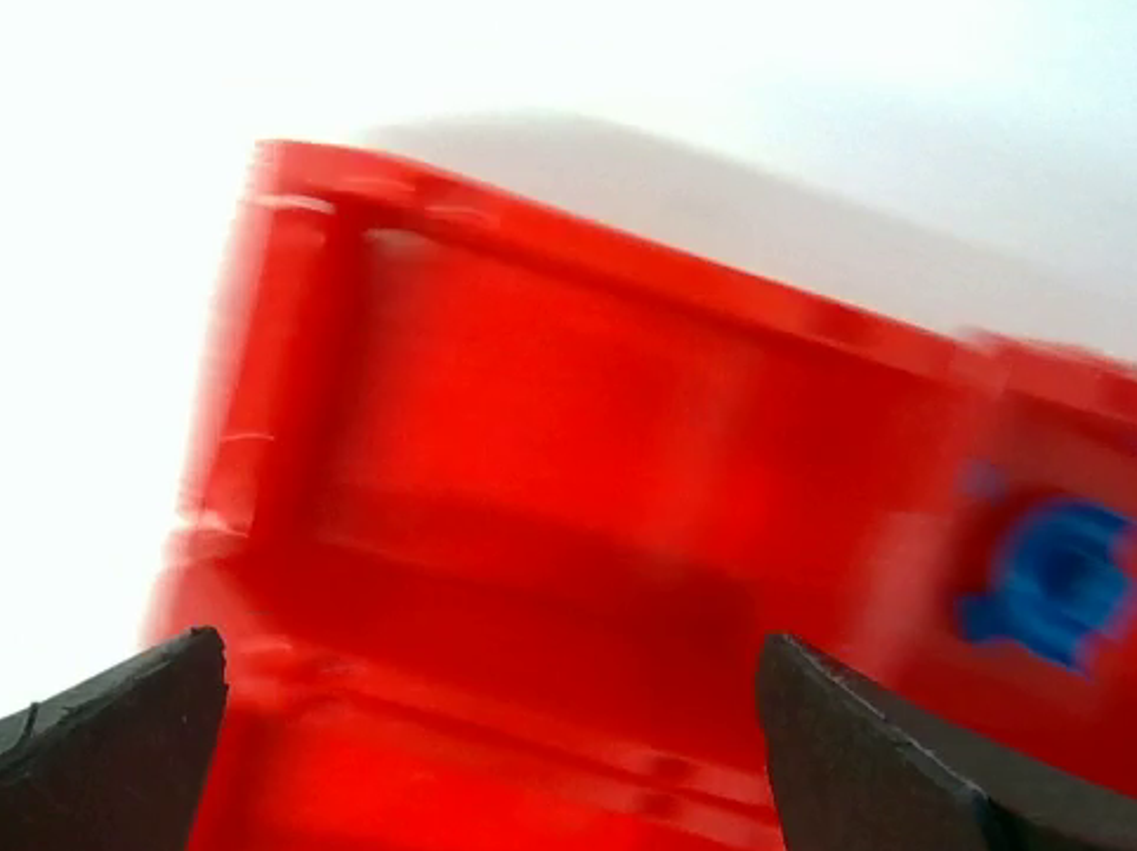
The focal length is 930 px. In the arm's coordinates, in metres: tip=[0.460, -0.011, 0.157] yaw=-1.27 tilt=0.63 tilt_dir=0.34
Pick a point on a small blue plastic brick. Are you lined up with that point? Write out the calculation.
Small blue plastic brick: at (1062, 592)
Spot straight below the gripper: (517, 485)
Offset right in the picture ≈ 0.160 m
Offset up in the picture ≈ -0.027 m
Picture right, in the arm's axes = (cos(yaw), sin(yaw)) = (cos(-1.27), sin(-1.27)) = (0.296, -0.955)
Picture up, in the arm's axes = (-sin(yaw), cos(yaw)) = (0.955, 0.296)
Move = offset right × picture right + offset up × picture up = 0.160 × (0.296, -0.955) + (-0.027) × (0.955, 0.296) = (0.022, -0.161) m
New position = tip + move = (0.460, -0.011) + (0.022, -0.161) = (0.482, -0.172) m
Length of the move = √(0.022² + (-0.161)²) = 0.162 m
Lined up (within 0.02 m)? 0.162 ≥ 0.02, so no
